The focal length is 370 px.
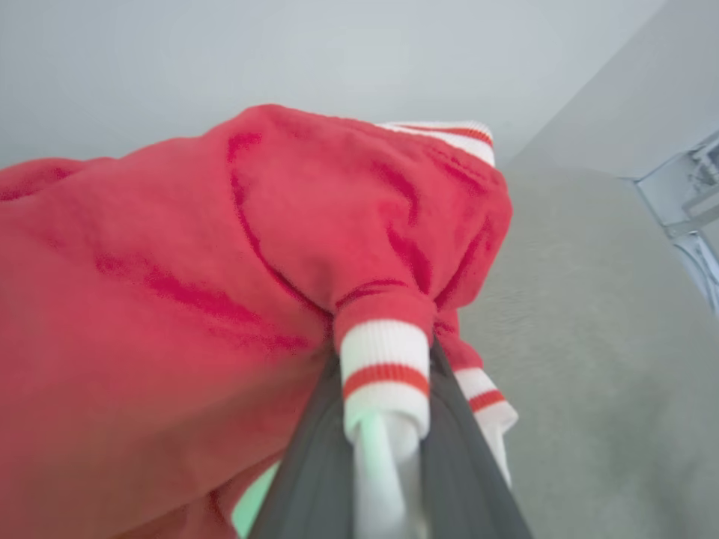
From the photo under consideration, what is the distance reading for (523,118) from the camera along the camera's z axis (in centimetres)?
62.5

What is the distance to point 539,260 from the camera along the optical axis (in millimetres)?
404

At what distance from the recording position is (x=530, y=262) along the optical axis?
0.40 m

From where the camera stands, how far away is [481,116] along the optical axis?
0.58 m

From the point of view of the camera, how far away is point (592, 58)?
544 mm

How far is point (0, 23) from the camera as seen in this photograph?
0.27 metres

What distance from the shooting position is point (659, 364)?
0.42 metres

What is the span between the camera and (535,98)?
585mm
